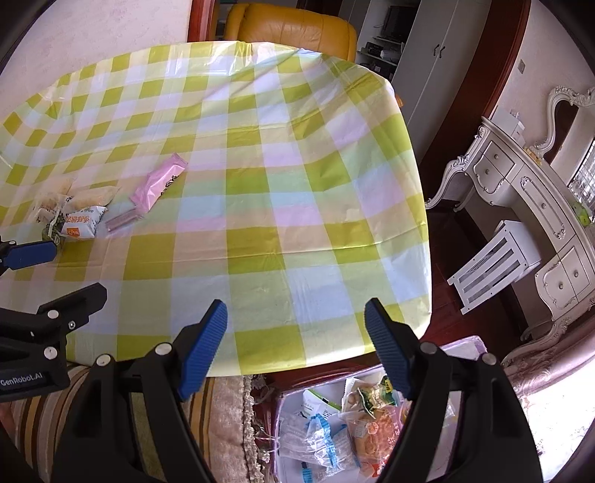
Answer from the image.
(1) hey which is further back, the spot at column 172, row 414 or the lilac-rimmed container located at column 475, row 343
Use a full sentence.
Solution: Of the spot at column 172, row 414 and the lilac-rimmed container located at column 475, row 343, the one with the larger depth is the lilac-rimmed container located at column 475, row 343.
(2) How far are the spot at column 135, row 102 and the pink packet located at column 160, row 182 from each other? Use a full sentence.
Solution: A string stretched from the spot at column 135, row 102 to the pink packet located at column 160, row 182 would measure 34.0 centimetres.
(3) Depth check: which is nearer the camera, the pink packet located at column 160, row 182 or the spot at column 135, row 102? Use a full sentence.
Solution: Between the spot at column 135, row 102 and the pink packet located at column 160, row 182, the nearer to the camera turns out to be the pink packet located at column 160, row 182.
(4) Can you estimate how far the spot at column 451, row 103 is from the lilac-rimmed container located at column 475, row 343? Use a full sentence.
Solution: The Euclidean distance from the lilac-rimmed container located at column 475, row 343 to the spot at column 451, row 103 measures 172.7 centimetres.
